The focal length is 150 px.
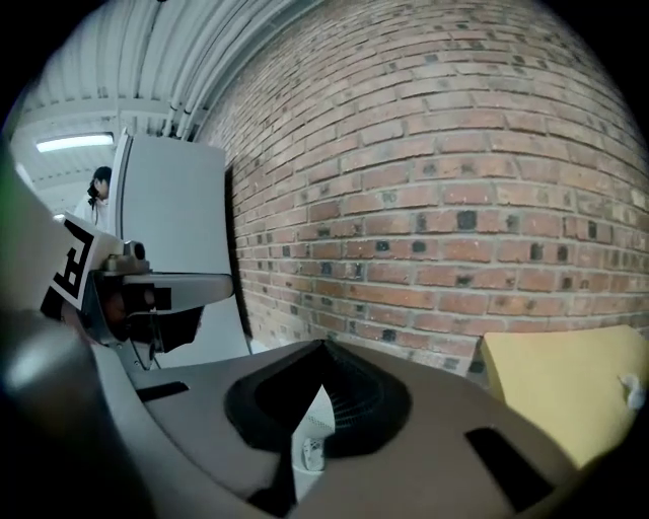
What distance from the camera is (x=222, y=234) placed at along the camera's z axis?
70.0 cm

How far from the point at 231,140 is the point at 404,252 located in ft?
3.720

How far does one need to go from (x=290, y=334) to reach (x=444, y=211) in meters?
0.693

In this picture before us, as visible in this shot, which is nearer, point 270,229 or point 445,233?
point 445,233

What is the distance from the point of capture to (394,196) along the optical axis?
1.051 feet

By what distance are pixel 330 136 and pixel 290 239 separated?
0.360m

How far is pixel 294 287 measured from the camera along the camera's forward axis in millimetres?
566

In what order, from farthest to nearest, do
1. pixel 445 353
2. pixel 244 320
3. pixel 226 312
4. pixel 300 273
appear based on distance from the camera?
1. pixel 244 320
2. pixel 226 312
3. pixel 300 273
4. pixel 445 353

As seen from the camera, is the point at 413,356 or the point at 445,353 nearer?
the point at 445,353

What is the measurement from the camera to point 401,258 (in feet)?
1.114

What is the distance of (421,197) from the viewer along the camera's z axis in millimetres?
288

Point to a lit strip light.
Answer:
[72,143]

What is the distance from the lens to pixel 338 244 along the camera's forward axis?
1.412 ft

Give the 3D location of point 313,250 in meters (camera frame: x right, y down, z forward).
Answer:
(-0.034, -0.044, 0.483)

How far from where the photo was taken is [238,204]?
2.357 feet

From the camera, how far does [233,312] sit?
76.6 cm

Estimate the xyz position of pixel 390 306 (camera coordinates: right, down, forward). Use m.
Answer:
(0.172, 0.109, 0.371)

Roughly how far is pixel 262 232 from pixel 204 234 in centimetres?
31.1
